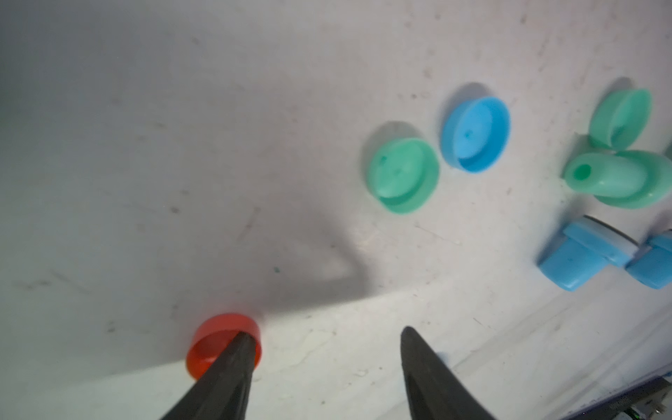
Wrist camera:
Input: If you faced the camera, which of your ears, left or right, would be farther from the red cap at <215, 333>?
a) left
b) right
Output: a
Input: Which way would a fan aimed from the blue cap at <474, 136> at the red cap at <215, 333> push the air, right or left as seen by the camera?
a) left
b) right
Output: a
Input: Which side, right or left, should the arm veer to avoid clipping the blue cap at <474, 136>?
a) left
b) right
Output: a
